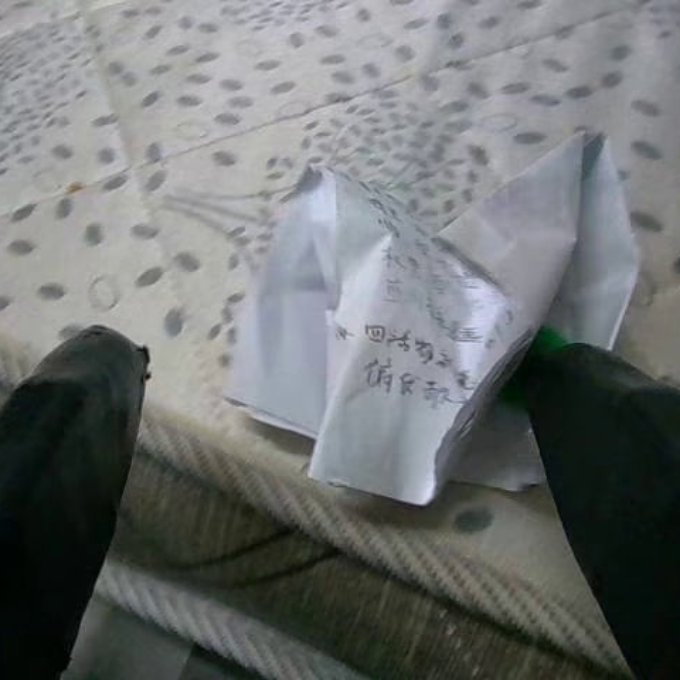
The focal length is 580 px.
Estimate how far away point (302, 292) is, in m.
0.129
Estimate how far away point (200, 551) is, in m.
0.146
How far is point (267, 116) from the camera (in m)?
0.193
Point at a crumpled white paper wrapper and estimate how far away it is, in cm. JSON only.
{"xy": [432, 356], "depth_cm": 10.4}
